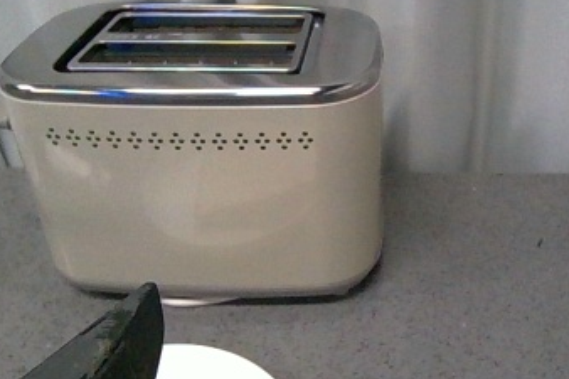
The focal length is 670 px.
If each half of the frame held a separate inventory, which half's inventory, left or right, would be missing the toaster? Answer: right
From the camera's view, which way, right or left, would the toaster need to slide to meet the gripper? Answer: right
